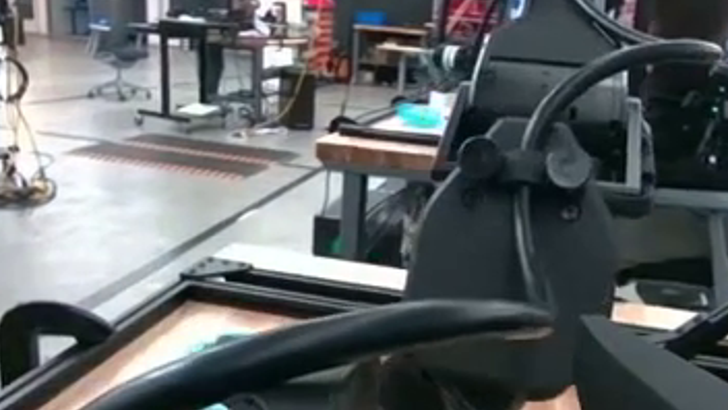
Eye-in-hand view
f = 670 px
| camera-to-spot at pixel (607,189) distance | 0.25 m. |
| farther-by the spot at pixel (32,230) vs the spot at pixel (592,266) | 3.28 m. |
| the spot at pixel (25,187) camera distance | 3.90 m. |
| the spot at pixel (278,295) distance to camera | 0.74 m. |
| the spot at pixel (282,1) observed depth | 5.46 m. |
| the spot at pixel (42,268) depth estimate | 3.05 m. |
